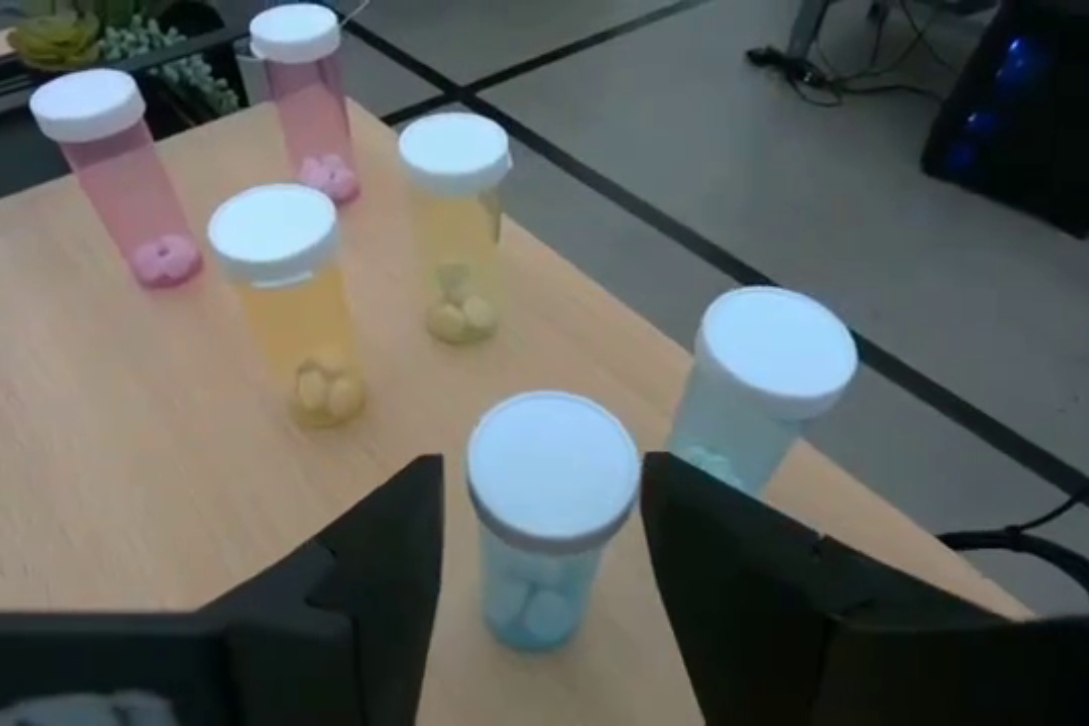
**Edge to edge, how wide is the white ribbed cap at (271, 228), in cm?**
About 2.7 cm across.

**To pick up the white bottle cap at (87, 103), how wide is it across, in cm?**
Around 2.7 cm, I'd say.

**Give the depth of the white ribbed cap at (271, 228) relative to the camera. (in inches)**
5.3 in.

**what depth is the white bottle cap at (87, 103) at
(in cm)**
About 16.9 cm.

